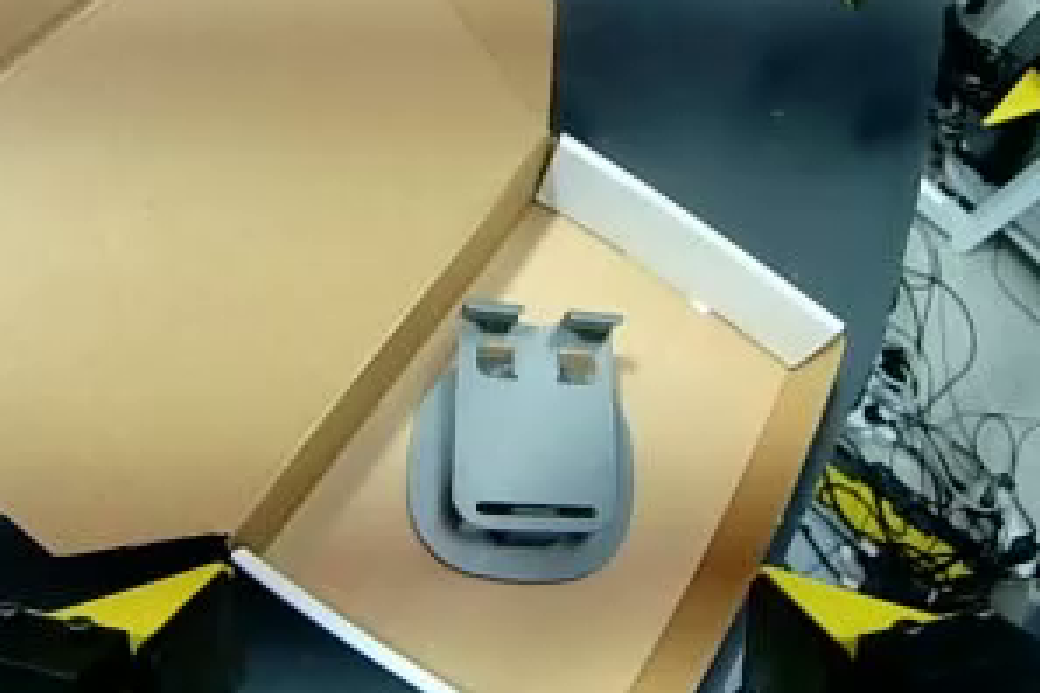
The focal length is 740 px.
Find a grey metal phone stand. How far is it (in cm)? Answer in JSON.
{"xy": [516, 470], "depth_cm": 24.2}
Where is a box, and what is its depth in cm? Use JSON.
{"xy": [204, 141], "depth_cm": 19.6}
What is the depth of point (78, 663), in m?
0.065
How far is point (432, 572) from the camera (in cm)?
24.0
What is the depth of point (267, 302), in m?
0.208
